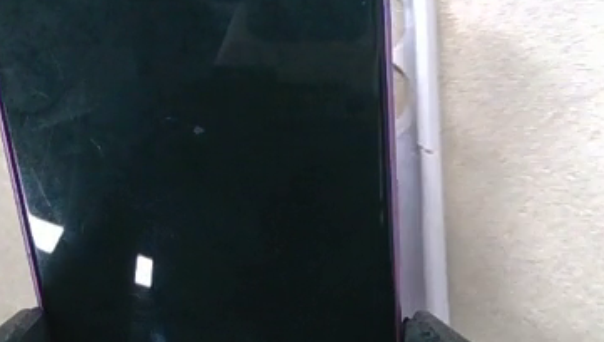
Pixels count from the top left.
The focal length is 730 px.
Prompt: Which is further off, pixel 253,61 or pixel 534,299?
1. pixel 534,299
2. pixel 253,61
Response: 1

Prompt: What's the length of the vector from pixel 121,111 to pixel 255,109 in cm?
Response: 2.4 cm.

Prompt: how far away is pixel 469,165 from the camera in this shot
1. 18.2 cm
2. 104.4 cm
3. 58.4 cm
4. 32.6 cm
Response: 1

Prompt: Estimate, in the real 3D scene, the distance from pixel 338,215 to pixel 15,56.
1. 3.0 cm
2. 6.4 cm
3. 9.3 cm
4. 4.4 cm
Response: 2

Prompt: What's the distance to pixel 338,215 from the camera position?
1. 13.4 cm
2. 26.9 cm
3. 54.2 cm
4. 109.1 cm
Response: 1

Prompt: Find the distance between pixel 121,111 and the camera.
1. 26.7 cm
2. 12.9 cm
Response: 2

